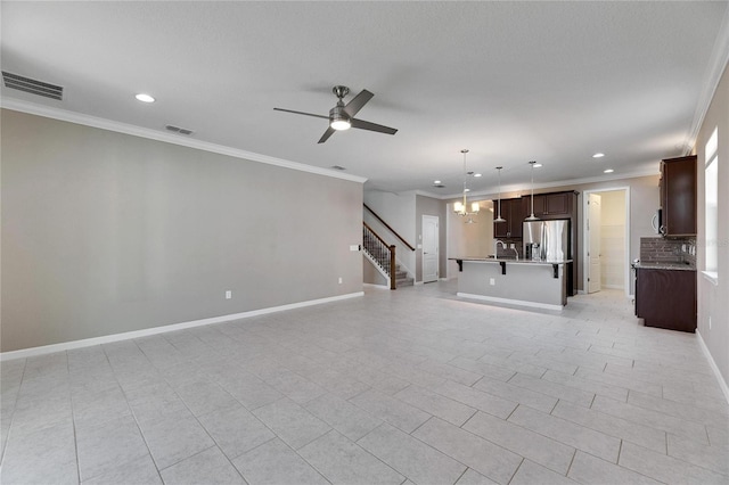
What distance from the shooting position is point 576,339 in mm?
4047

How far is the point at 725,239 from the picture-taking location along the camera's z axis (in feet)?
8.75

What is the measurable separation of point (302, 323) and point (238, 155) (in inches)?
119

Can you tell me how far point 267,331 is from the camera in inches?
177

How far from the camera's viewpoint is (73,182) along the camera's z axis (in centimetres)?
385

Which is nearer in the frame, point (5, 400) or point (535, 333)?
point (5, 400)

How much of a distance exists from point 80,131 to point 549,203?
29.9 feet

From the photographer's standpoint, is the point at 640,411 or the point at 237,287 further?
the point at 237,287

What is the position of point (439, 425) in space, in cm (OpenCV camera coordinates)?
(52, 128, 219)

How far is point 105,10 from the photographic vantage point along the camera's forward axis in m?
2.11

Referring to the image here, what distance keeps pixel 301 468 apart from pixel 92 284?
3.85m

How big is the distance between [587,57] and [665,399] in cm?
287

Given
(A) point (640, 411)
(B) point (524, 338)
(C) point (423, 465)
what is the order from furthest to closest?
(B) point (524, 338) > (A) point (640, 411) > (C) point (423, 465)

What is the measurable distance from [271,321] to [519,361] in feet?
11.8

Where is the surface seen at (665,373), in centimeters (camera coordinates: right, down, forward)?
(290, 126, 301)

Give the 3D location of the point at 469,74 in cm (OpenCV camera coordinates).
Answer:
(97, -154, 287)

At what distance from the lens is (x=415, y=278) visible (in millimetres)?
9430

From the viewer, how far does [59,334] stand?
12.3ft

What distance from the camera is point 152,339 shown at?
4164 mm

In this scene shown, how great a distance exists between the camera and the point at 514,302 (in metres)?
6.37

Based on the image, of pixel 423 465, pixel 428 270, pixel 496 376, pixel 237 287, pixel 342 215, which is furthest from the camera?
pixel 428 270

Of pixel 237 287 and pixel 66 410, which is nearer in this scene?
pixel 66 410

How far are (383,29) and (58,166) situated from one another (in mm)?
4139
